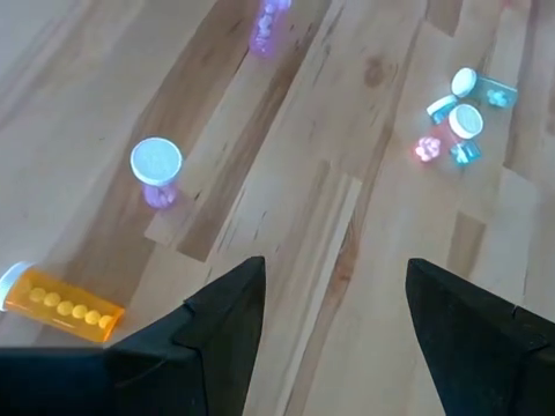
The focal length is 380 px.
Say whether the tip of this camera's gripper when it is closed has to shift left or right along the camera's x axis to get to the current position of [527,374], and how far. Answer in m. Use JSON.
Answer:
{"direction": "right", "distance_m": 0.020}

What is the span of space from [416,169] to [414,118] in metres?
0.05

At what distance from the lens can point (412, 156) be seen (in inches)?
12.89

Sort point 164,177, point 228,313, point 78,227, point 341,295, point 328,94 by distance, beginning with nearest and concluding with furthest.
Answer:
point 228,313 → point 164,177 → point 78,227 → point 341,295 → point 328,94

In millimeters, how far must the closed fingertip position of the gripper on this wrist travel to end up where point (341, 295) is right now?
176

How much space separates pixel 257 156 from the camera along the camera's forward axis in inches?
11.47

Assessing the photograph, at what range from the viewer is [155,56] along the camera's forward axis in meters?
0.29

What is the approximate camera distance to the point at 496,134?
14.23 inches

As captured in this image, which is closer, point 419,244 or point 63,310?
point 63,310

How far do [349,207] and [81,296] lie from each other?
193 millimetres

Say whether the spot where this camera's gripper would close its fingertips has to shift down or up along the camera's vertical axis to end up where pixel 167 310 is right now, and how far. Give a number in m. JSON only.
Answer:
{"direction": "down", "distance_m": 0.046}

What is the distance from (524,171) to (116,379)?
0.42 meters

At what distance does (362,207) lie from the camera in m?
0.30

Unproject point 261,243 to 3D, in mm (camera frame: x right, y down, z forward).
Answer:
(-11, 25, 273)

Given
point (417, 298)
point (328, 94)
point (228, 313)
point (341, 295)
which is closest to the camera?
point (228, 313)

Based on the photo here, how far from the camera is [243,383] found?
0.277 ft

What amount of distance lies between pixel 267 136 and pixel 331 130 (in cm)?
5.6

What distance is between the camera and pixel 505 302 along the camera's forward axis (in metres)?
0.07

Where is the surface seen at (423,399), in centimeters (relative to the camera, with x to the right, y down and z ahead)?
(10.9, 14.3, 26.9)

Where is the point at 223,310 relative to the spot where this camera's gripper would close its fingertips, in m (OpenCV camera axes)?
(-0.030, 0.000, -0.036)

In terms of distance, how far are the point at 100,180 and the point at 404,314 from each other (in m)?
0.24

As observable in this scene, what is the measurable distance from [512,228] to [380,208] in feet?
0.46

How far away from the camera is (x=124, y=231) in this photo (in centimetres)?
25.3

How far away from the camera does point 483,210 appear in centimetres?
33.1

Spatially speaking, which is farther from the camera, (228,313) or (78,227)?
(78,227)

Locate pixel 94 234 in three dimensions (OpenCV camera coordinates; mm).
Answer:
(-116, 17, 248)

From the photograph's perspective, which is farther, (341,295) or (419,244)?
(419,244)
